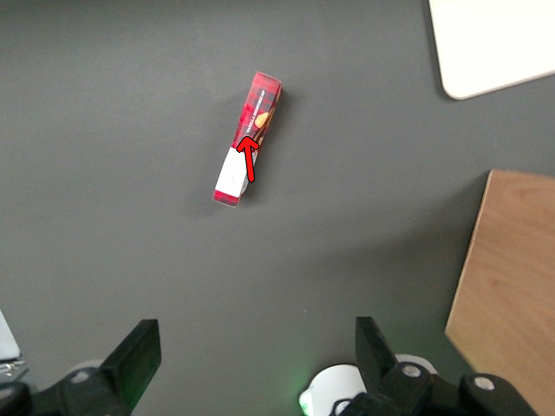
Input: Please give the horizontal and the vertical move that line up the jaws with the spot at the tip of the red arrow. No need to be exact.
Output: left by 4 centimetres / up by 11 centimetres
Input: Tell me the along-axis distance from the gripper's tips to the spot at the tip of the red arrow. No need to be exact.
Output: 39 centimetres
